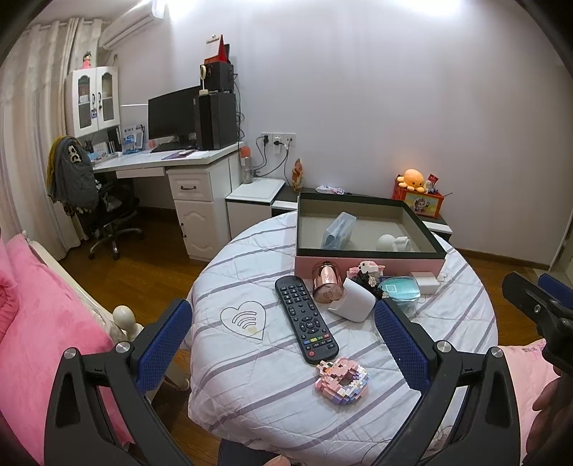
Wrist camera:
The camera's distance to the surface at x=147, y=194 comes out to 2.013m.
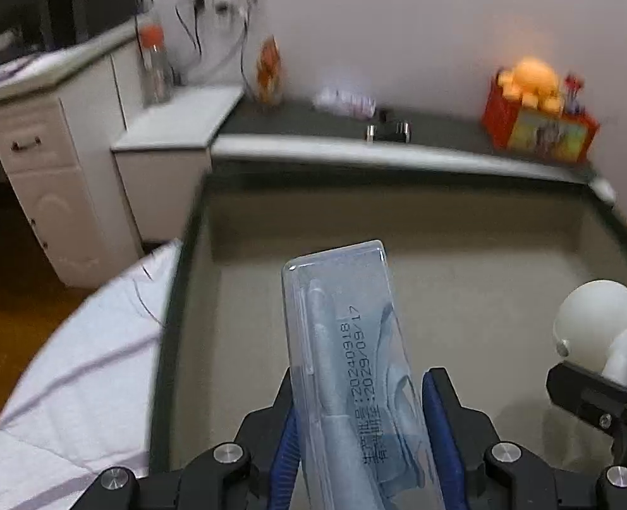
The camera's distance to the surface at x=366, y=309 comes out to 0.112m.
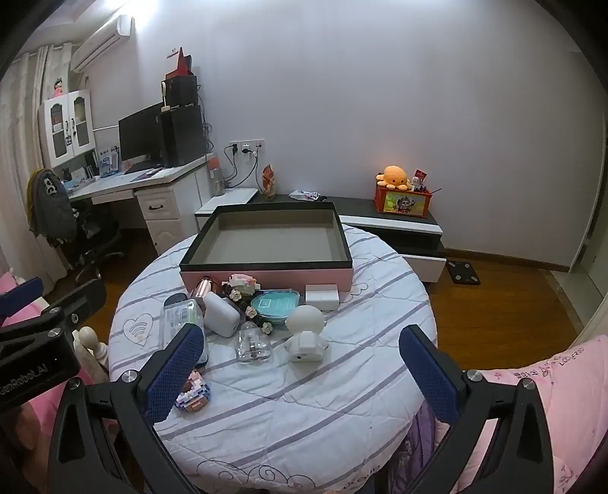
The camera's distance to the surface at x=329, y=200 comes out to 1.466m.
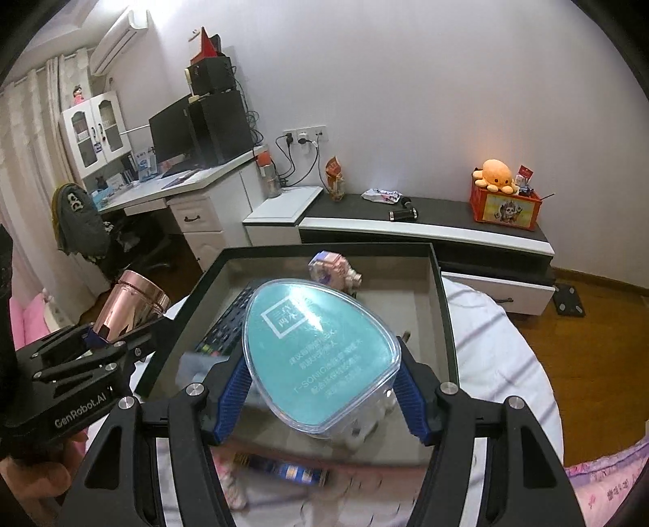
The camera's distance to the surface at x=175, y=457 comes out to 0.044m.
